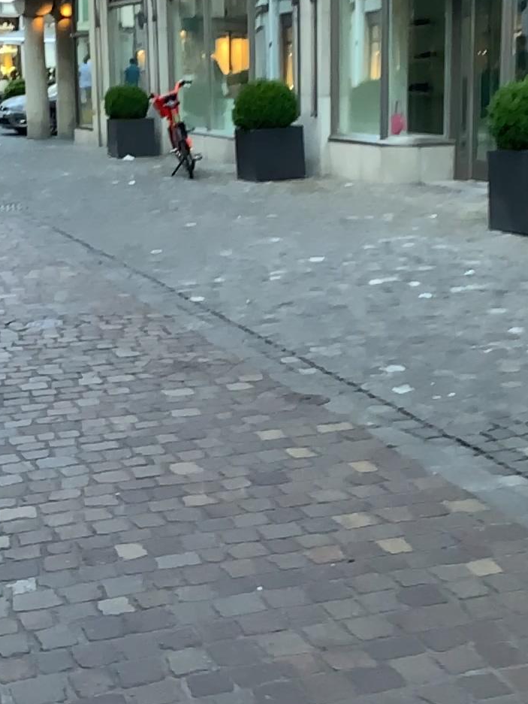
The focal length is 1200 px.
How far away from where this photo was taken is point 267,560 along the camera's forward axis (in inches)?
121

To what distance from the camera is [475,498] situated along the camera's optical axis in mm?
3526

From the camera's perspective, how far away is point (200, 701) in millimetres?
2388

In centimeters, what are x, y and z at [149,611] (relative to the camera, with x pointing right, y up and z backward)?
(-26, -59, -279)

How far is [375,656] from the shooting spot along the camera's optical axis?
257 centimetres

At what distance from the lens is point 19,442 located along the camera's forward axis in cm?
406

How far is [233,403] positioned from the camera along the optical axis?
4.52m

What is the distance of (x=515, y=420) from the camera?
4.25 metres

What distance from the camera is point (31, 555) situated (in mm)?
3120

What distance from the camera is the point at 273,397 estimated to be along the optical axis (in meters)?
4.60
